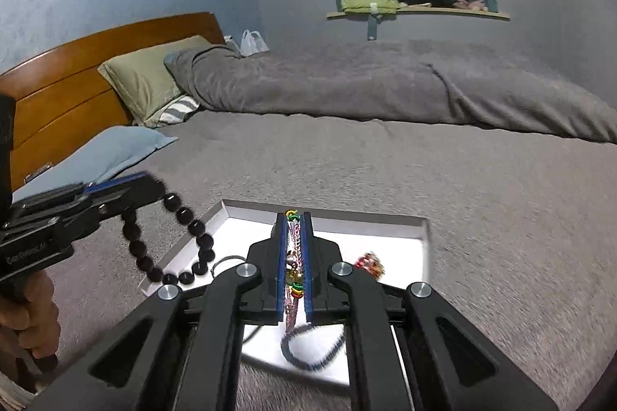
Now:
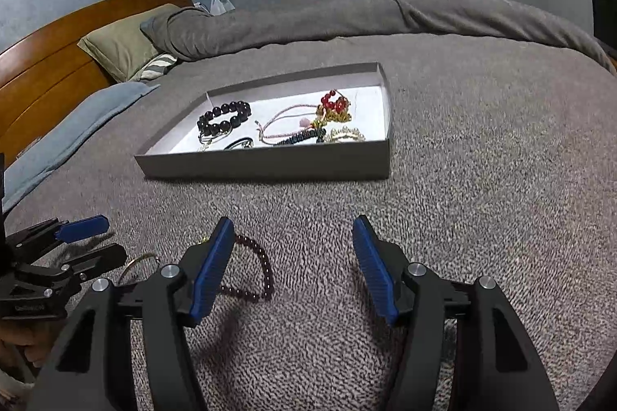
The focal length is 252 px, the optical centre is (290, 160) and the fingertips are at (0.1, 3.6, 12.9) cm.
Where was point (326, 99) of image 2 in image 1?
[360, 264]
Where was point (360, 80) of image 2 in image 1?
[401, 232]
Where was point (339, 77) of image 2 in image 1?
[377, 225]
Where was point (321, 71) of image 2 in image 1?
[358, 214]
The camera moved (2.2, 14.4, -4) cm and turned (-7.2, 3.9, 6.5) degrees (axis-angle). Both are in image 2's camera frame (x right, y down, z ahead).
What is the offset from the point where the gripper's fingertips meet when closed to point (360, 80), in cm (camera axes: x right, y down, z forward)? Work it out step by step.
Match in image 1: (401, 232)
Lens distortion: too large to triangulate
Depth ≈ 32.7 cm
Right of the camera ≈ 9.6 cm
Down from the camera ≈ -11.0 cm
From the fingertips = (right, down, depth) - fingertips = (9.6, -11.0, 32.7) - (0.1, 3.6, 12.9) = (9.5, -14.6, 19.8) cm
Would the fingertips close on that exact spot? no
